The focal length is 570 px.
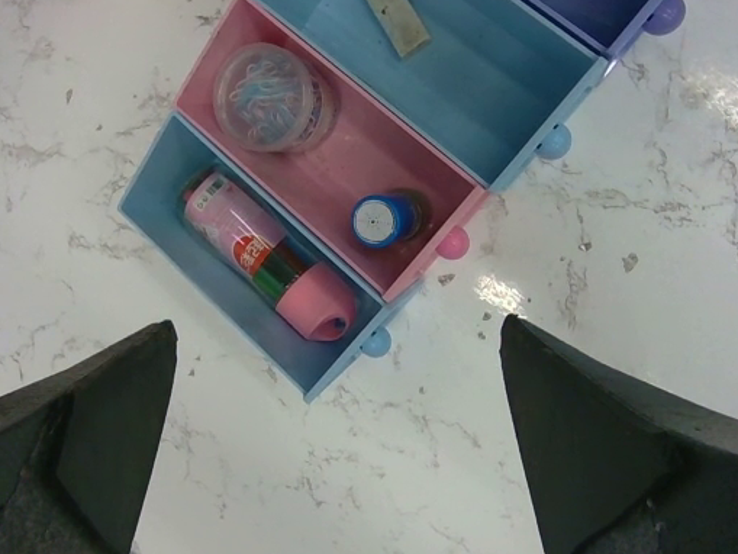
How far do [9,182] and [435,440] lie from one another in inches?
15.57

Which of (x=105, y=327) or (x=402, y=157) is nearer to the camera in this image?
(x=402, y=157)

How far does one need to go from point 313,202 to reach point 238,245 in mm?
53

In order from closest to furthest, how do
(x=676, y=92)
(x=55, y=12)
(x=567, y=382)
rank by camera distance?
(x=567, y=382) < (x=676, y=92) < (x=55, y=12)

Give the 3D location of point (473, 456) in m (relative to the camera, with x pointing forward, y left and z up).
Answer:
(0.370, -0.066, -0.115)

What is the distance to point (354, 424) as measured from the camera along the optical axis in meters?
0.392

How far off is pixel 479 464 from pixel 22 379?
389mm

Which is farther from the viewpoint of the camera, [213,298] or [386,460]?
[386,460]

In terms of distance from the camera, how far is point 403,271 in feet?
0.941

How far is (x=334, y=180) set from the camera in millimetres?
366

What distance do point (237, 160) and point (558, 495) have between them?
0.247 metres

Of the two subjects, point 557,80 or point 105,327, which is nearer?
point 557,80

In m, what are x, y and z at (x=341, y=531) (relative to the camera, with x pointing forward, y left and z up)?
(0.408, 0.020, -0.181)

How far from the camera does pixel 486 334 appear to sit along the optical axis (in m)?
0.356

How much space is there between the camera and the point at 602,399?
0.094 m

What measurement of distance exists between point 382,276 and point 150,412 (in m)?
0.185

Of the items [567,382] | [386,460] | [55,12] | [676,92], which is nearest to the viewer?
[567,382]

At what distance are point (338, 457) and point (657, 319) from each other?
0.222m

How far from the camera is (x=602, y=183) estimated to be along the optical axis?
12.73 inches

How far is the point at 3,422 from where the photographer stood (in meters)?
0.080

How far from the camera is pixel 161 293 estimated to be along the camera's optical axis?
423 millimetres

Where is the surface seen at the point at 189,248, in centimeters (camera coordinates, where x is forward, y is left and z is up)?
(35.1, 11.3, 1.8)

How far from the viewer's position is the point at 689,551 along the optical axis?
72 millimetres
